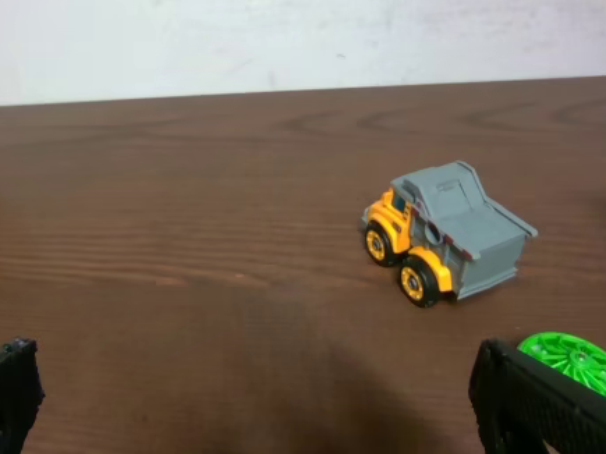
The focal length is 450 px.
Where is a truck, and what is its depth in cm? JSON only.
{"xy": [442, 233], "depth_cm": 26.7}
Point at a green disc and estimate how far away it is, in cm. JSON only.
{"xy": [569, 354], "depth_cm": 23.3}
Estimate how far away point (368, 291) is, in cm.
31.4
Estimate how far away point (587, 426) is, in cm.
6.3
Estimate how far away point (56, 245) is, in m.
0.391
